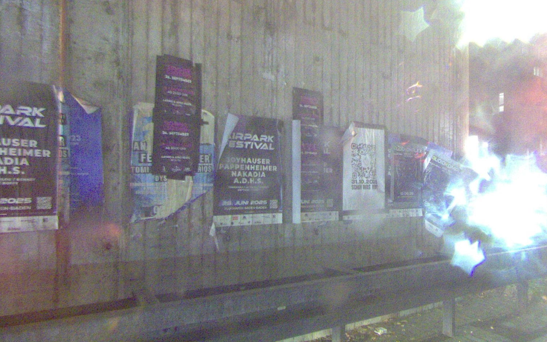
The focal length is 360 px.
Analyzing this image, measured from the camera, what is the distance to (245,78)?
2.89 m

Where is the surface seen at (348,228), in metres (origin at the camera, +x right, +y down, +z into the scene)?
(0.72, 0.53, 3.36)

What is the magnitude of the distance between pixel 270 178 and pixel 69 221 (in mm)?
1420

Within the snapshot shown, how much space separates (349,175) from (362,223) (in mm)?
487

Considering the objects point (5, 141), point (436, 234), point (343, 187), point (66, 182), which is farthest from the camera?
point (436, 234)

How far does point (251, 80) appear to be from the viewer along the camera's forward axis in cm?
291

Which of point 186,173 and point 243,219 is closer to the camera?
point 186,173

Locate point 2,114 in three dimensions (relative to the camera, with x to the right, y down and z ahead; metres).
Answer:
(-1.53, -0.30, 2.12)

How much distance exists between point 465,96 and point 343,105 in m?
2.00

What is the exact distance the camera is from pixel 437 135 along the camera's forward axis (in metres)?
4.08

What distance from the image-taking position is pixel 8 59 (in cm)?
214

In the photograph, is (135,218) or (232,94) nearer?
(135,218)

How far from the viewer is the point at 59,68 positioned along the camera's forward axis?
2276 millimetres

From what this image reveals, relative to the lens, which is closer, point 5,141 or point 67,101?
point 5,141

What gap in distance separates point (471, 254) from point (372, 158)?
4.41 meters

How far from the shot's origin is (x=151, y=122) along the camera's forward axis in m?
2.53

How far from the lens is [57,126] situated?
226 cm

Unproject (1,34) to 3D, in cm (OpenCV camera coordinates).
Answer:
(-152, -73, 212)

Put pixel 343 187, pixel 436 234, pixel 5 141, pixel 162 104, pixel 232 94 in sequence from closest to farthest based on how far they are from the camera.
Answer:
pixel 5 141
pixel 162 104
pixel 232 94
pixel 343 187
pixel 436 234

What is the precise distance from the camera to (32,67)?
2.20 metres

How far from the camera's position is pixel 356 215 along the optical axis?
343 cm

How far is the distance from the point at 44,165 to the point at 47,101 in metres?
0.37

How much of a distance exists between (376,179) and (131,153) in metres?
2.27
